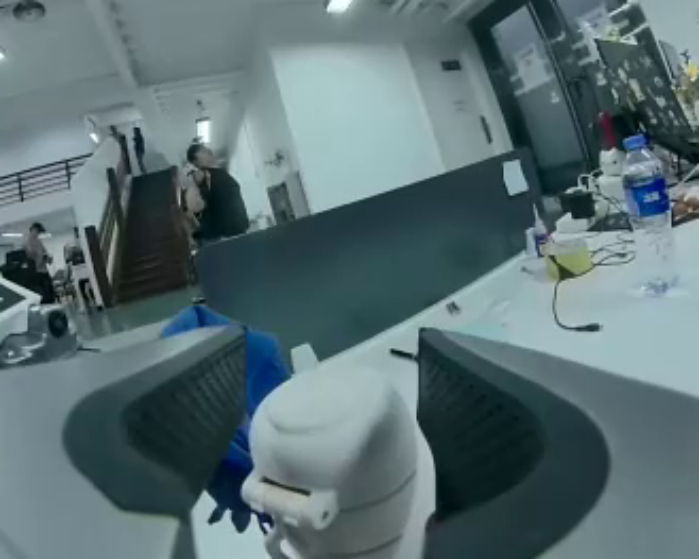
(1) camera to pixel (x=559, y=54) distance pls
Solution: ~2.4 metres.
(2) how far between pixel (x=200, y=322) and pixel (x=56, y=24)
Solution: ~3.1 metres.
(3) Now determine: pixel (x=347, y=343) or pixel (x=355, y=56), which is farther from the camera?
Solution: Pixel (x=355, y=56).
(4) What's the as-the-crow-flies distance from pixel (x=559, y=54) to pixel (x=177, y=11)?
Solution: ~3.7 metres.
(5) How far is pixel (x=396, y=126) from where the picture was taken?
Solution: ~2.7 metres.
(6) What's the depth to pixel (x=177, y=11)?
Solution: ~1.8 metres.
(7) What is the depth value of pixel (x=200, y=322)?
Solution: ~0.2 metres.
